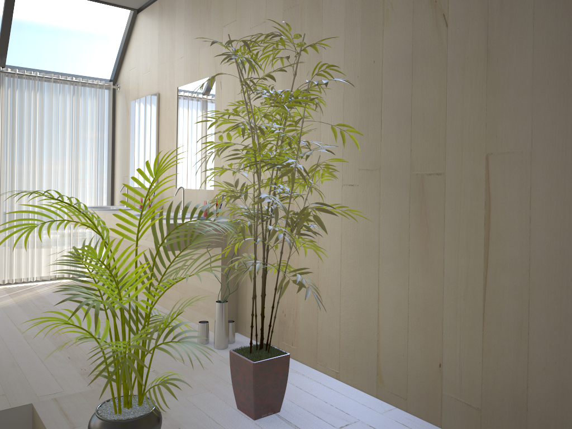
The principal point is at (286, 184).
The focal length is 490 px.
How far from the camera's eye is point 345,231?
102 inches

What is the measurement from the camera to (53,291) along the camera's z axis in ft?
15.1

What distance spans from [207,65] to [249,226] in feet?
6.65

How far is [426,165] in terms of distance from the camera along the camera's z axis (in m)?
2.19

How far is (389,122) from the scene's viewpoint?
237 cm

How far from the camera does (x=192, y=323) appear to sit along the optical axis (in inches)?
143

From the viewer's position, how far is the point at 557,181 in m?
1.76

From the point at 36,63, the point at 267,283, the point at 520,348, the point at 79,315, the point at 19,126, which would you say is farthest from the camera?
the point at 36,63

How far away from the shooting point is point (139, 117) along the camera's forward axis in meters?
4.83

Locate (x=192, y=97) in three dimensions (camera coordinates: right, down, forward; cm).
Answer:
(-76, -71, 401)

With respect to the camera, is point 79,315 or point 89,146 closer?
point 79,315

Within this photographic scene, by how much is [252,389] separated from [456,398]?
857 millimetres

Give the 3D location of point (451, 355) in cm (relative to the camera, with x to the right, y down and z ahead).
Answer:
(70, 72, 208)

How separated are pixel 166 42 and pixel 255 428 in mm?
3407

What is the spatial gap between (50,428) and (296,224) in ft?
4.37

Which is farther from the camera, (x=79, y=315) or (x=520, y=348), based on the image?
(x=79, y=315)

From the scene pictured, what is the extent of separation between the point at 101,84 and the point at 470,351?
458 centimetres

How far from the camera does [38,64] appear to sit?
14025 mm

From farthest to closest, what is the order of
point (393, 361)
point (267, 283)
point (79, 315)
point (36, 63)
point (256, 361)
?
point (36, 63)
point (79, 315)
point (267, 283)
point (393, 361)
point (256, 361)

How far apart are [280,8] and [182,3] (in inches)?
56.8

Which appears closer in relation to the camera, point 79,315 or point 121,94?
point 79,315

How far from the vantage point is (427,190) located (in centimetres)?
219

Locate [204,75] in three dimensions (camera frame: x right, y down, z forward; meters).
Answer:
(-0.64, -0.85, 3.85)
